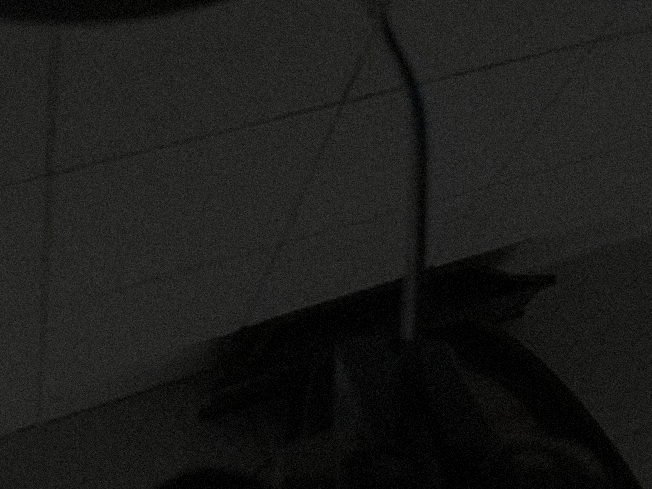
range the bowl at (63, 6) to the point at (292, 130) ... 22.0 centimetres
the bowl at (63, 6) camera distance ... 19.7 centimetres
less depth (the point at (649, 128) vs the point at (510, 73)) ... the point at (510, 73)
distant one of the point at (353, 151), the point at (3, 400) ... the point at (3, 400)
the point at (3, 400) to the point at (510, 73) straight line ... 28.6 centimetres
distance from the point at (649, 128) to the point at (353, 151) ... 18.0 centimetres
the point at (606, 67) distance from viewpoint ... 47.4 centimetres
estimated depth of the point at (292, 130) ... 41.4 centimetres
